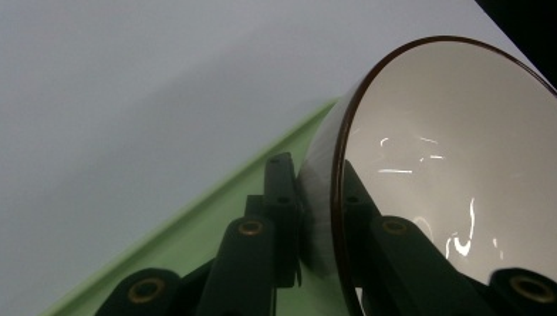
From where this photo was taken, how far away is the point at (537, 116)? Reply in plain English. About 0.123 meters.
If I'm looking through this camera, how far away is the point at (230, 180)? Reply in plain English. The point at (230, 180) sits about 0.144 meters away.
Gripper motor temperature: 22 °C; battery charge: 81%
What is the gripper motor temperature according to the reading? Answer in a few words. 22 °C
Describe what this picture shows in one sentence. A dark robotic gripper holds the brown edge of a glossy white bowl above a light green item on a pale surface.
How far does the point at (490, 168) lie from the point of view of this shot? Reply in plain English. I'd estimate 0.145 meters.
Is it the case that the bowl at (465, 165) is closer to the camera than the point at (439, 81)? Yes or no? No
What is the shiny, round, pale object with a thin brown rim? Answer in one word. Bowl
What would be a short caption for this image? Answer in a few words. Gripper grasping a bowl's rim
